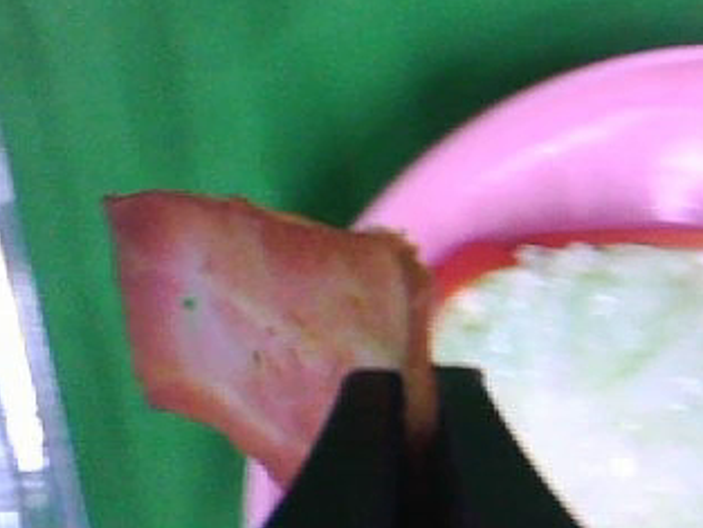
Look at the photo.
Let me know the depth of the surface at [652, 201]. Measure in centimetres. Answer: 28.9 centimetres.
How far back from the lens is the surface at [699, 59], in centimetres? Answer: 25.8 centimetres.
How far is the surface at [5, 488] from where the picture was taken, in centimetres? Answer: 27.6 centimetres.
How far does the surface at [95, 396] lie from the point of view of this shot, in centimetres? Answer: 27.7 centimetres.
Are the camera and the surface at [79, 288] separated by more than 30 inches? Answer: No.
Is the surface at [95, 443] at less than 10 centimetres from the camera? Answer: No.
